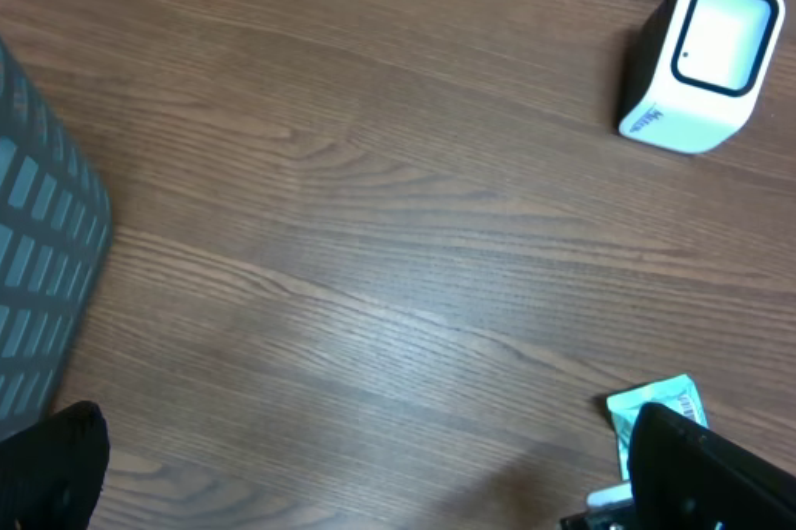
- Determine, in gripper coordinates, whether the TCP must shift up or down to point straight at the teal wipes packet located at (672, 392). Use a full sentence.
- In the tool frame, the vertical direction toward the teal wipes packet located at (672, 392) is down.
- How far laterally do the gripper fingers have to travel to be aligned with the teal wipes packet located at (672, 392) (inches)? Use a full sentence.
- Seen from the wrist camera, the teal wipes packet located at (672, 392) is offset from the fingertips by 10.0 in to the right.
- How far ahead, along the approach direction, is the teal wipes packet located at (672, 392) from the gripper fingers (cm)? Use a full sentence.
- The remaining forward travel before the fingers are even with the teal wipes packet located at (672, 392) is 24.5 cm.
